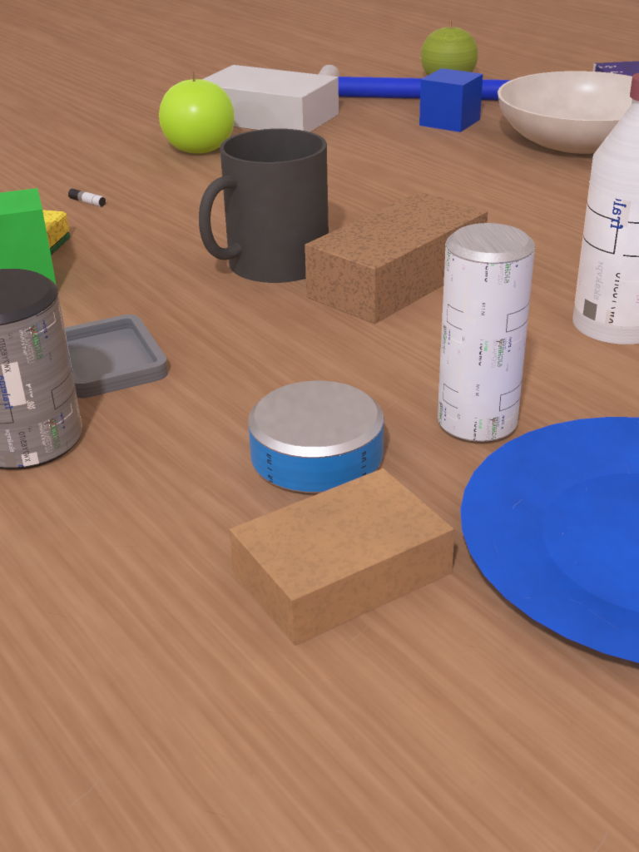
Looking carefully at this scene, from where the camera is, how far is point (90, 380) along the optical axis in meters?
0.731

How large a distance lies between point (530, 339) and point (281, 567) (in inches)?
13.56

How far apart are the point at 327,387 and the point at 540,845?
1.066 feet

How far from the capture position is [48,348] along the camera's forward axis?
0.630 m

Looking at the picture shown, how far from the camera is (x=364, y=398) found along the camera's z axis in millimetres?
658

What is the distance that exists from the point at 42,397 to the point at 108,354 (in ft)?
0.479

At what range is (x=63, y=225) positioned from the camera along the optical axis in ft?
3.137

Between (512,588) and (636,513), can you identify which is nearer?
(512,588)

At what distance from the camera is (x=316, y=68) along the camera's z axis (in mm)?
1457

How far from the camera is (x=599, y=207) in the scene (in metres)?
0.739

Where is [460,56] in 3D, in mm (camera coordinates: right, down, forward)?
(181, -475, 1331)

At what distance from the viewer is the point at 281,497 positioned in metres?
0.631

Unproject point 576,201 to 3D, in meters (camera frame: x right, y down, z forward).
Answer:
(0.253, -0.221, 1.020)

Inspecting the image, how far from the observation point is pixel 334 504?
572 mm

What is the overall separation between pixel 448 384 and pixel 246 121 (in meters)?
0.684

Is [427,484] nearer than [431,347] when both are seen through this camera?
Yes

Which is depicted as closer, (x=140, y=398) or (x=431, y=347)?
(x=140, y=398)
